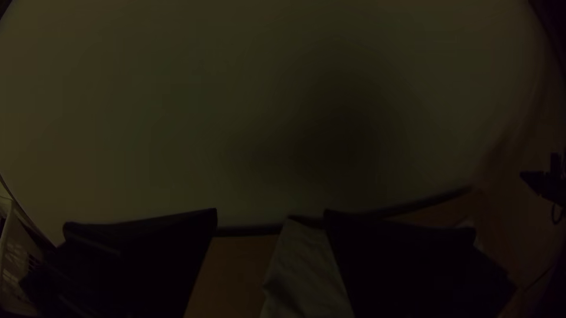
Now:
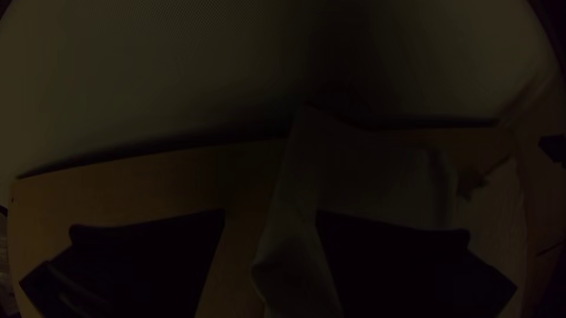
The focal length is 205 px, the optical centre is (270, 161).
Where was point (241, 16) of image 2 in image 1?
[262, 192]
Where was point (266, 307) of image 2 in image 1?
[267, 301]
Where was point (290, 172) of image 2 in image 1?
[279, 250]
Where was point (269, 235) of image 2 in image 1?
[269, 274]
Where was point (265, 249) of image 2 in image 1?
[267, 278]
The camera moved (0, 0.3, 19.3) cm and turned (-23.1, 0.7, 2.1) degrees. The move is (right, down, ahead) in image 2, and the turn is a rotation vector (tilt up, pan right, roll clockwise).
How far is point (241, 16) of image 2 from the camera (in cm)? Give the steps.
Same point in image 1: (262, 192)
Lens distortion: too large to triangulate
Estimated depth ≈ 8.3 cm
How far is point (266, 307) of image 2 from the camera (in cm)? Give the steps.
Same point in image 1: (267, 301)
Lens distortion: too large to triangulate
Estimated depth ≈ 9.3 cm
